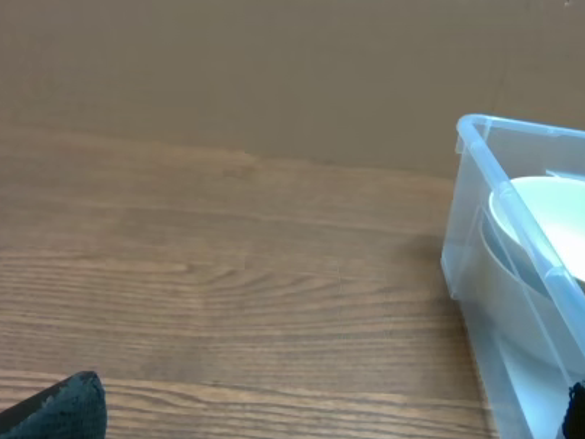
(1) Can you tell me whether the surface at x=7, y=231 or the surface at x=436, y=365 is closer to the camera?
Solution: surface at x=436, y=365
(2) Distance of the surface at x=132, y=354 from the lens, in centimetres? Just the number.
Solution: 31.8
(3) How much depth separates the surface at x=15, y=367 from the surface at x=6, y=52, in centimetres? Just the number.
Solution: 27.1
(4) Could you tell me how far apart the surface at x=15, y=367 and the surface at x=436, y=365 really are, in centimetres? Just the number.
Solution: 27.4
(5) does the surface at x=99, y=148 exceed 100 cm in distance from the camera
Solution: No
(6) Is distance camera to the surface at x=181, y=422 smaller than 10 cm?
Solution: No
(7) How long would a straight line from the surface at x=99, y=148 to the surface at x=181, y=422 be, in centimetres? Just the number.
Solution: 40.3
